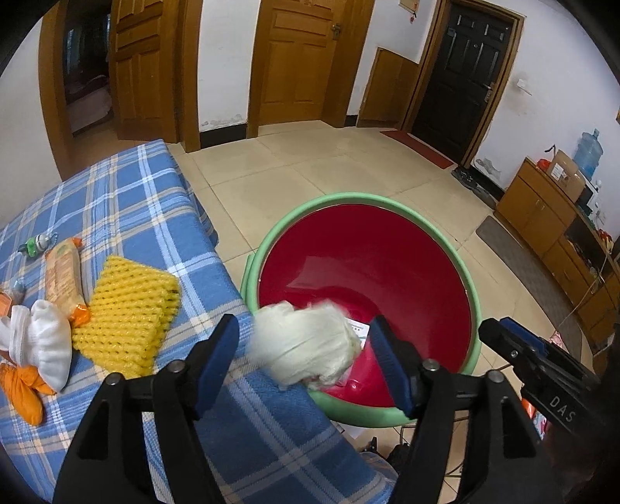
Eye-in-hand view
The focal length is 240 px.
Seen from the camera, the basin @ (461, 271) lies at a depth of 0.234 m.
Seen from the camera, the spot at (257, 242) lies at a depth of 0.942 m.
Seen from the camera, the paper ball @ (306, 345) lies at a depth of 0.123 m.
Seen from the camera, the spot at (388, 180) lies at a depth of 1.467 m.
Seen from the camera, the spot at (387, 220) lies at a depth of 0.289 m.
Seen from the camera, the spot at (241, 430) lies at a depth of 0.105 m.
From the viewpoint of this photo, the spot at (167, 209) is 0.199 m away.
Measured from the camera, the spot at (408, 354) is 0.082 m away.
